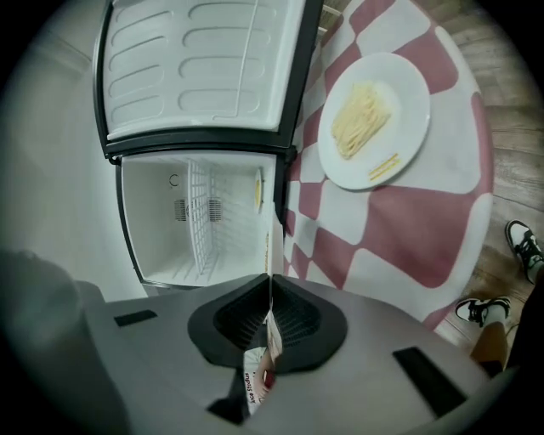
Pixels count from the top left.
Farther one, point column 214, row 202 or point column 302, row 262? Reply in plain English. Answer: In terms of distance to the camera, between point column 214, row 202 and point column 302, row 262 the larger belongs to point column 214, row 202.
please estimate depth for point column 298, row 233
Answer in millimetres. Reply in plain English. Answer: Looking through the camera, point column 298, row 233 is about 280 mm away.
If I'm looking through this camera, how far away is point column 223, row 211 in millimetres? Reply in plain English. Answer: Point column 223, row 211 sits 506 mm from the camera.
